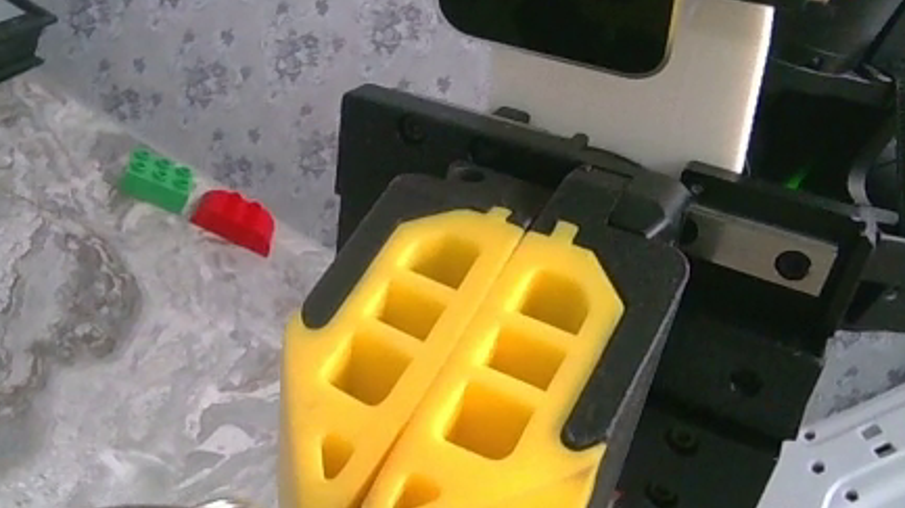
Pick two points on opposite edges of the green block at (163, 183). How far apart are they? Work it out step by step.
Actual span ~ 4.8 cm
Edges: (125, 168), (189, 194)
Span in pixels = sqrt((189 - 125)**2 + (194 - 168)**2) = 69 px
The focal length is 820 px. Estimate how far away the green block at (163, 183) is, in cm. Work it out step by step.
Distance = focal length * actual span / span in pixels = 820 * 4.8 / 69 = 57.0 cm
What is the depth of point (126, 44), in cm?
70.6
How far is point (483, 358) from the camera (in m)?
0.123
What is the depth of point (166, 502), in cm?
41.8
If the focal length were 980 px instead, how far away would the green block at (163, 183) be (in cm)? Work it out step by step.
Distance = focal length * actual span / span in pixels = 980 * 4.8 / 69 = 68.2 cm
